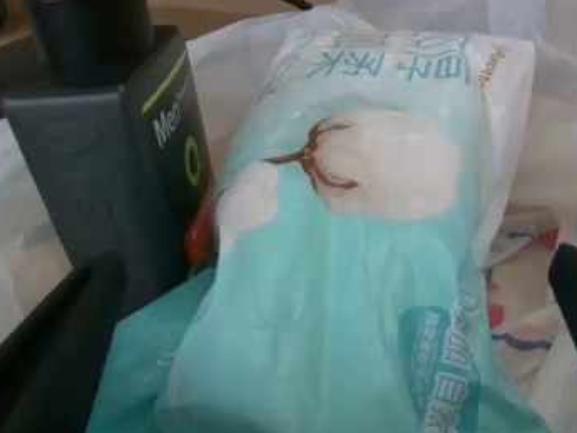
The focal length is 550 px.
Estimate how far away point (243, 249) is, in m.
0.11
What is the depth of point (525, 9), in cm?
19.9
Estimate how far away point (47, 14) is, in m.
0.13
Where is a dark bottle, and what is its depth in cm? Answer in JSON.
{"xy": [106, 117], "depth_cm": 12.7}
